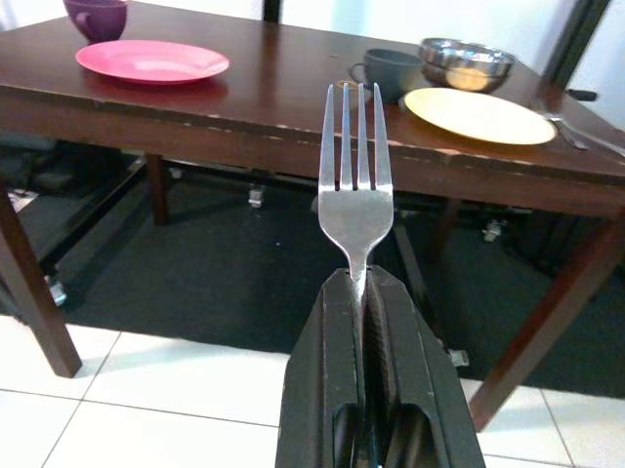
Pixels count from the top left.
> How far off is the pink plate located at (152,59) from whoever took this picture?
57.6 cm
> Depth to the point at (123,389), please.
88.9 cm
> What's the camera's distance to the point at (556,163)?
48.7 cm
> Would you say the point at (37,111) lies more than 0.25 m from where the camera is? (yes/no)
yes
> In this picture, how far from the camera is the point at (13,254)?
66.7 cm
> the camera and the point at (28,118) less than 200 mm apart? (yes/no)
no
